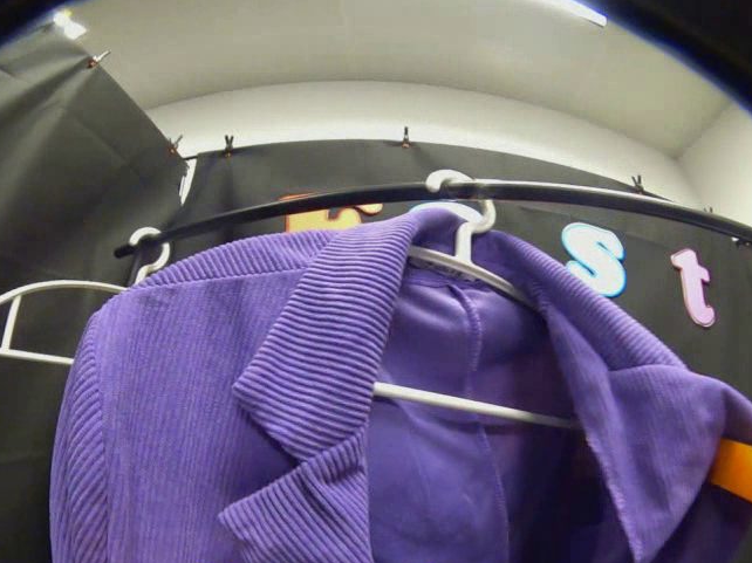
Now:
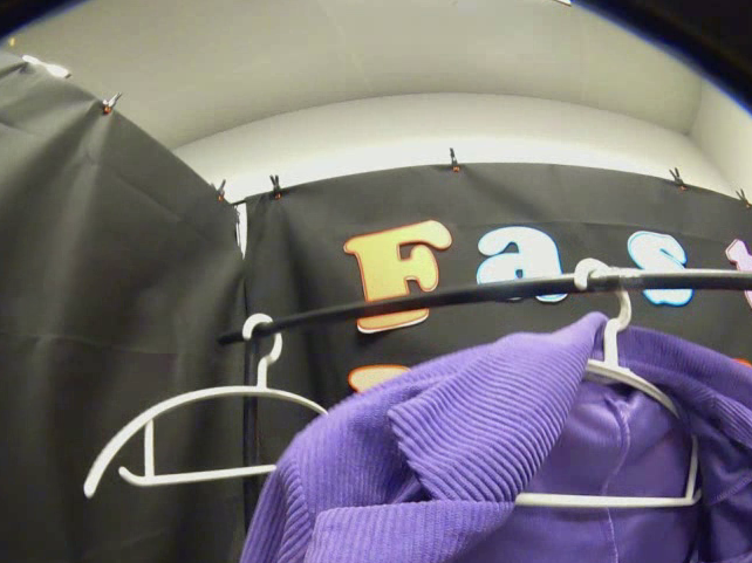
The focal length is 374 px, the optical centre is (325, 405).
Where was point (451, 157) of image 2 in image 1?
[404, 134]
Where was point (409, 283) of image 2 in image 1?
hidden
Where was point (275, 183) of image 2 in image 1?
[229, 142]
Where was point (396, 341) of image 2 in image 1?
hidden
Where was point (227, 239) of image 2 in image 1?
[169, 187]
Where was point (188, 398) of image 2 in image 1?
[55, 285]
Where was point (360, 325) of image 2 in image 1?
hidden
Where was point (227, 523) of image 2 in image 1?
hidden
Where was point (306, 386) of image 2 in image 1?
hidden
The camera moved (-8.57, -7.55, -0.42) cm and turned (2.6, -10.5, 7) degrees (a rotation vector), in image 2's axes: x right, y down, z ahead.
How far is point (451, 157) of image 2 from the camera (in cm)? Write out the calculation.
Match in image 1: (404, 134)
Lens distortion: too large to triangulate
Depth ≈ 77.6 cm
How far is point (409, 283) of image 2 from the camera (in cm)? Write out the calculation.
Match in image 1: hidden, so can't triangulate
Depth ≈ 80.4 cm
